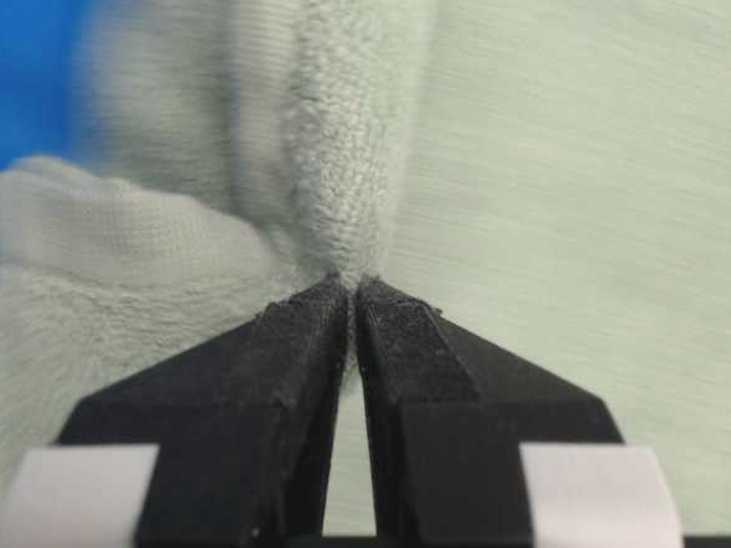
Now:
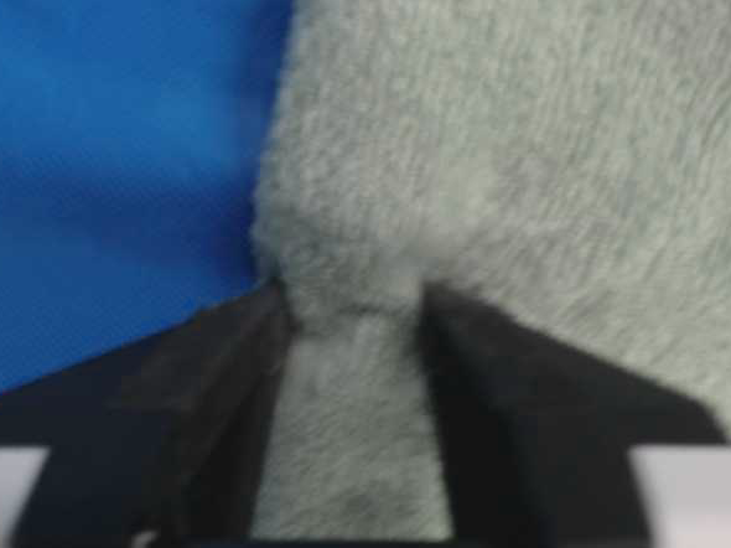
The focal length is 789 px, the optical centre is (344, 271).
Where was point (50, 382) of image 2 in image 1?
on the gripper
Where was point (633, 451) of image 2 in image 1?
on the gripper
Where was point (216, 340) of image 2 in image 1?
on the gripper
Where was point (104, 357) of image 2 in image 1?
on the gripper
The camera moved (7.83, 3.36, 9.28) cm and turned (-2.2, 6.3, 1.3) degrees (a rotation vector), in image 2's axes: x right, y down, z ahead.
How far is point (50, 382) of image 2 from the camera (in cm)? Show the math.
Match in image 1: it moves with the camera, so can't triangulate
Depth by eye ≈ 9.6 cm
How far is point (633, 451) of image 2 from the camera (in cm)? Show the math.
Match in image 1: it moves with the camera, so can't triangulate
Depth by eye ≈ 8.0 cm
